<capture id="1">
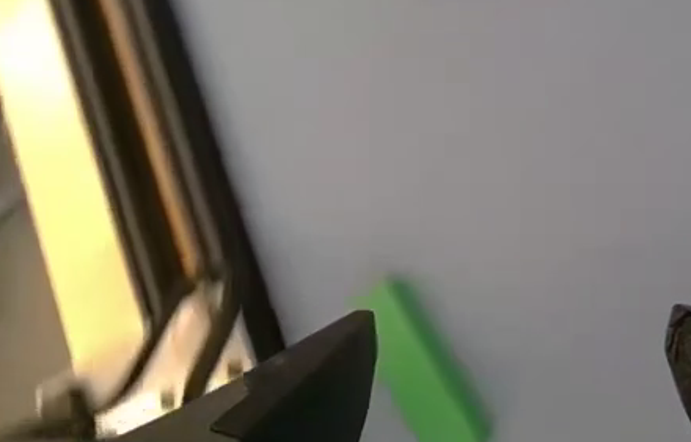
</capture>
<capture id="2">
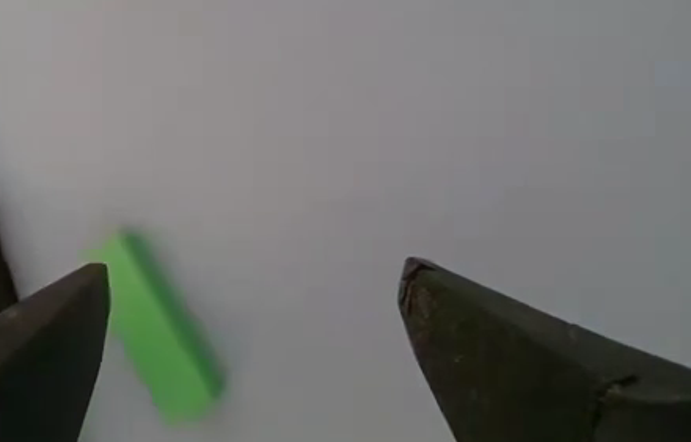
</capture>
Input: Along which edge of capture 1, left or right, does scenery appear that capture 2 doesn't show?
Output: left
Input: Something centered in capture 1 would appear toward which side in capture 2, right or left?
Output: left
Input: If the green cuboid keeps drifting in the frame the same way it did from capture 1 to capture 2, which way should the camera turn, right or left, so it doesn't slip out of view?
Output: left
